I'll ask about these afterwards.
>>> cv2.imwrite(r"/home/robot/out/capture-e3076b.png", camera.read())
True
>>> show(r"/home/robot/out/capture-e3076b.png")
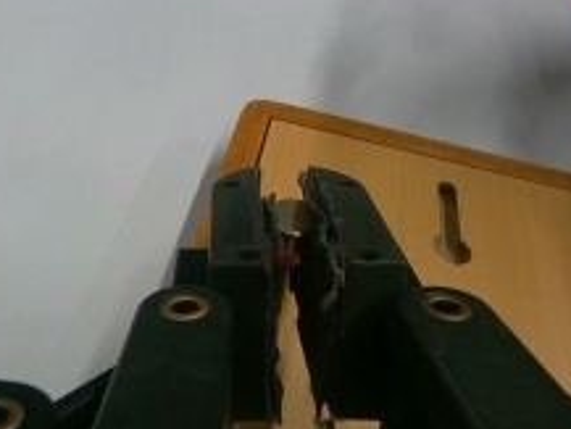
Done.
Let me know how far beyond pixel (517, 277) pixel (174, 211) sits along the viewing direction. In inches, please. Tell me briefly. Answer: 0.9 inches.
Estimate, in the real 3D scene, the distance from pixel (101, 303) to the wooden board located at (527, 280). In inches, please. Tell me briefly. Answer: roughly 4.1 inches
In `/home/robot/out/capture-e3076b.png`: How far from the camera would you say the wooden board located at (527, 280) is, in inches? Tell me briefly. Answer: 5.7 inches.
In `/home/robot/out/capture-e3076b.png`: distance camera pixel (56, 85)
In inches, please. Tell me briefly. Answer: Approximately 7.7 inches.
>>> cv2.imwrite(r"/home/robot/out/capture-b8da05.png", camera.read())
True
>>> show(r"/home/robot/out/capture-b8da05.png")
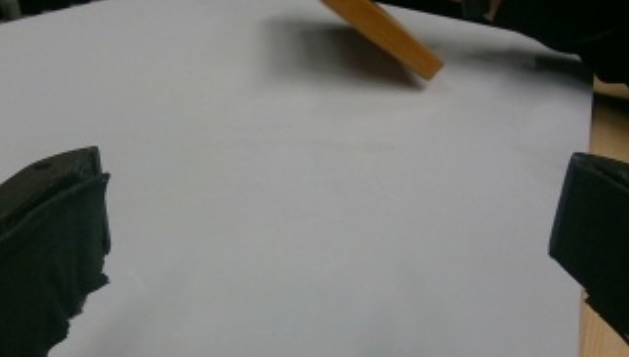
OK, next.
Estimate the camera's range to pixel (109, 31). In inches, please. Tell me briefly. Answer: Maybe 16.4 inches.
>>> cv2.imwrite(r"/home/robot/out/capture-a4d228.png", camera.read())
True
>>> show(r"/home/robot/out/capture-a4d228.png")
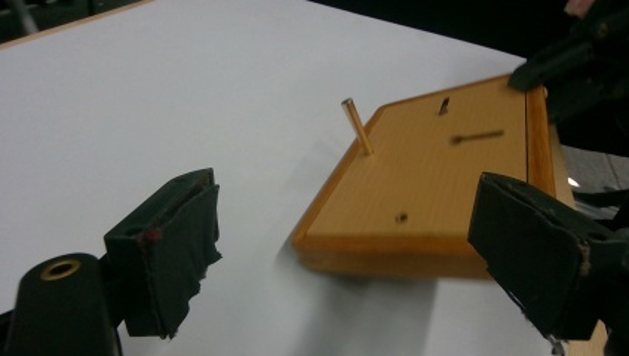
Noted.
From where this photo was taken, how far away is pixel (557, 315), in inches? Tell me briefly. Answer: About 2.6 inches.
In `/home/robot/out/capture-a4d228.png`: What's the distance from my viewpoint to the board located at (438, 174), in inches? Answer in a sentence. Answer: The board located at (438, 174) sits about 7.0 inches away.
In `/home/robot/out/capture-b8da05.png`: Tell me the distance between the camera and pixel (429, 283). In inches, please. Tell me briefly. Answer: Looks like 8.1 inches.
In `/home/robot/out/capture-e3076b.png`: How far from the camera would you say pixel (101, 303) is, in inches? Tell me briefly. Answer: Around 5.5 inches.
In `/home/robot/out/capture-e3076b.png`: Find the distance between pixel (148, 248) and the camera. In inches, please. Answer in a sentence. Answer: I'd say 6.1 inches.
